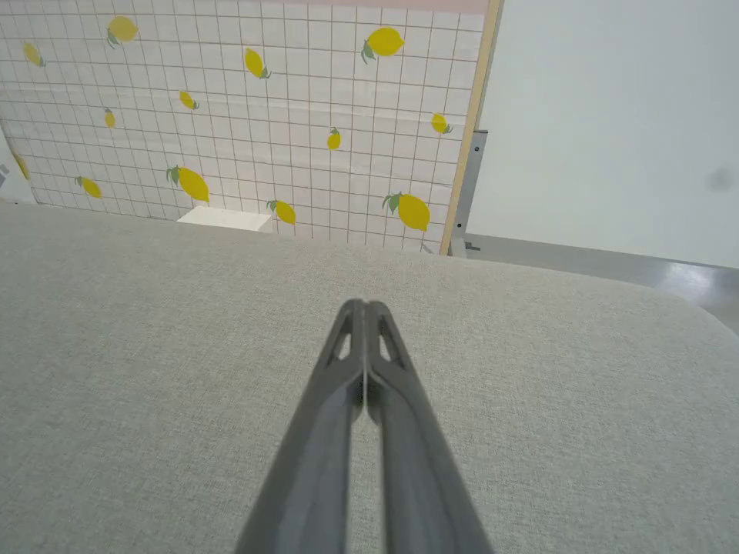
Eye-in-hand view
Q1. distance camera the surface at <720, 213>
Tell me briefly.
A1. Its depth is about 99.0 cm.

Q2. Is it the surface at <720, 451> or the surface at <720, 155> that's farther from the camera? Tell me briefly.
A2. The surface at <720, 155>, it's more distant.

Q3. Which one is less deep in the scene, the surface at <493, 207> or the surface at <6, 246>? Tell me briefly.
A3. The closer one is the surface at <6, 246>.

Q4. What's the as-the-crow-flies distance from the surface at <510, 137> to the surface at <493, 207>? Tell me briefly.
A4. Looks like 19.3 cm.

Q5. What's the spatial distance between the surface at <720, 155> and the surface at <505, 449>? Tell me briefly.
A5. Best guess: 109.0 cm.

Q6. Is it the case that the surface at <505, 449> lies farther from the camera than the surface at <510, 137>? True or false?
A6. False.

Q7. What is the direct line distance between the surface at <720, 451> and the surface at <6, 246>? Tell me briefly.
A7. ~69.3 cm

